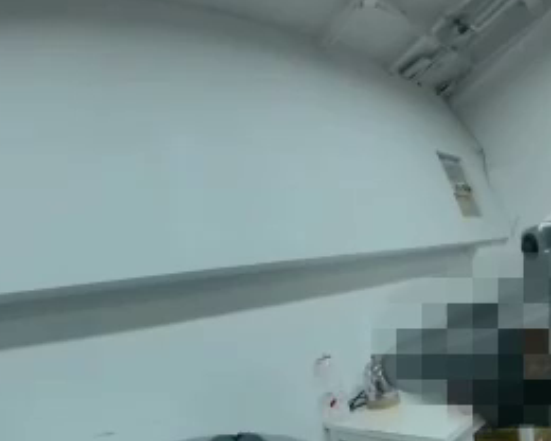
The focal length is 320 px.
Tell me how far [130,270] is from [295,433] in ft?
2.98

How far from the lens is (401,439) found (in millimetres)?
872

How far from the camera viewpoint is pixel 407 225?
5.999 feet

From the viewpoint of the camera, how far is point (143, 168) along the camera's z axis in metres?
1.14

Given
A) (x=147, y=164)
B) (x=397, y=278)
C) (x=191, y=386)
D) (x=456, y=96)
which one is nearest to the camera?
(x=191, y=386)

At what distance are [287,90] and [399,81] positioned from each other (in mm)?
1463

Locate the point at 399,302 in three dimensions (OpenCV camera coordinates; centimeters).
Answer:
(70.8, 44.1, 172.6)

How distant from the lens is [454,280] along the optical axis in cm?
212.6

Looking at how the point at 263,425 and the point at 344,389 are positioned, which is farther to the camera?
the point at 344,389

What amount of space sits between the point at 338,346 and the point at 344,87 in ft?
5.43

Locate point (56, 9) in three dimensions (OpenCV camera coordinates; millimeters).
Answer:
(-1032, -1105, 1289)

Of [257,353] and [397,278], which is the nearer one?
[257,353]

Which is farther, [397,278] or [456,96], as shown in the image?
[456,96]

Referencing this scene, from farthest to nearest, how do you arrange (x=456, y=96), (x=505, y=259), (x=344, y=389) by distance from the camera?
(x=456, y=96)
(x=505, y=259)
(x=344, y=389)

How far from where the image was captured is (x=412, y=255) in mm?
1966

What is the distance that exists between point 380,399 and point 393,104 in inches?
82.22

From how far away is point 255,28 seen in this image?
195.9cm

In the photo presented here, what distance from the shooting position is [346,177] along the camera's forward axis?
5.617 feet

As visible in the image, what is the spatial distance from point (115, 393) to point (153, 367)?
15.7 cm

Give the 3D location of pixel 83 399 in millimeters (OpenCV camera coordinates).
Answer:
(-615, 558, 808)

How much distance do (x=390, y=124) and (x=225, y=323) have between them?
6.035ft

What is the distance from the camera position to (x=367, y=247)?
1559 millimetres

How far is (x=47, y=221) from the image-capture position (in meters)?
0.88
